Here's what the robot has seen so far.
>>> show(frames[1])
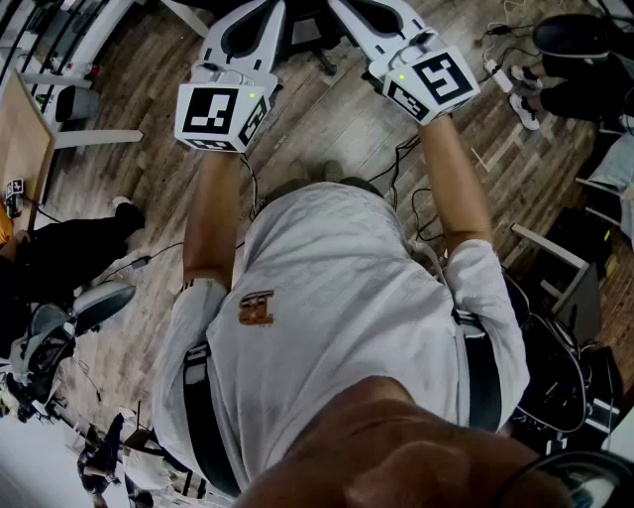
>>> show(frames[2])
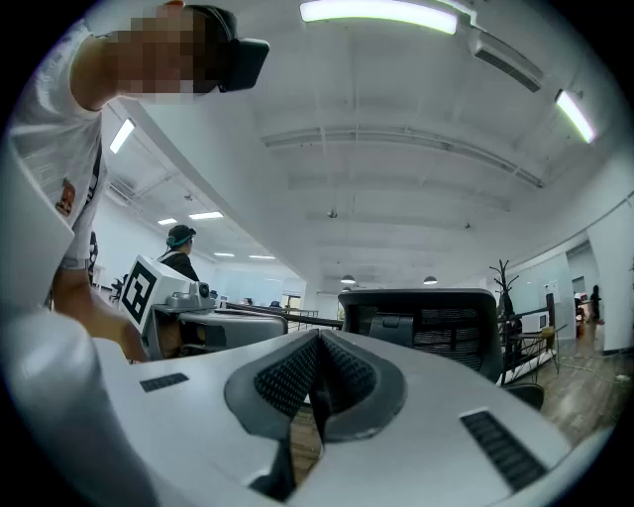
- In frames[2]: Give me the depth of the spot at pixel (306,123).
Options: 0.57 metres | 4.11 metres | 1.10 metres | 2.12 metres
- 2.12 metres
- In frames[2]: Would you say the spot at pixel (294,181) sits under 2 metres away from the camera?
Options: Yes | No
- No
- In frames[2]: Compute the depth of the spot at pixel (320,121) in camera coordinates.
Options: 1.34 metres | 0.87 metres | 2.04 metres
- 2.04 metres
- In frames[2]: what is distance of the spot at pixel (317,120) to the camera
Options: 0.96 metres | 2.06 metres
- 2.06 metres
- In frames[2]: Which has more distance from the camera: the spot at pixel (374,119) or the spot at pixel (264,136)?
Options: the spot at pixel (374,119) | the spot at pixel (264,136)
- the spot at pixel (264,136)
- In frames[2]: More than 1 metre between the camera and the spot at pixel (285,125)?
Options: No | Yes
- Yes
